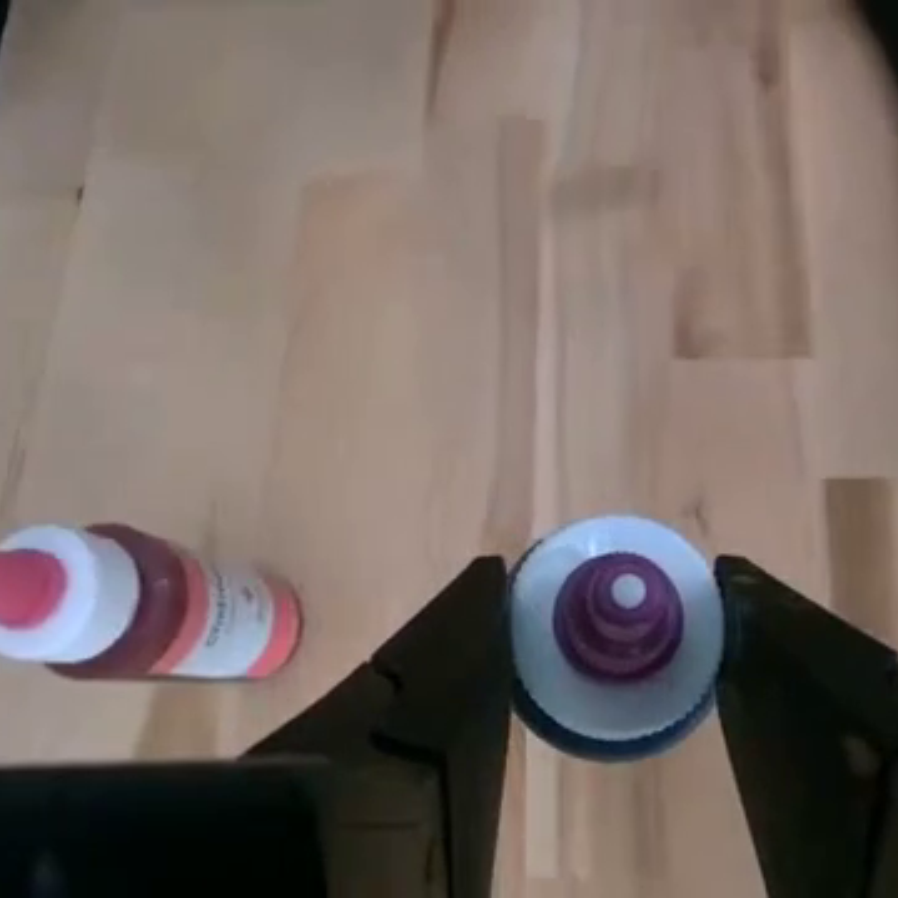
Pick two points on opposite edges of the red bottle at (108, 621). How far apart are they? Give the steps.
True size ~ 3.3 cm
Endpoints: (108, 525), (108, 677)
Apparent size = 677 - 525 = 152 px
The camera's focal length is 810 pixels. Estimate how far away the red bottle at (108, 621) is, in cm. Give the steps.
Depth = focal length * true size / apparent size = 810 * 3.3 / 152 = 17.6 cm
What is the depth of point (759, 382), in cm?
25.5
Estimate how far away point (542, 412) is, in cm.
26.1
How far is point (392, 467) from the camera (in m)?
0.261
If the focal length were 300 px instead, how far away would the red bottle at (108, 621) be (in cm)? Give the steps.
Depth = focal length * true size / apparent size = 300 * 3.3 / 152 = 6.5 cm
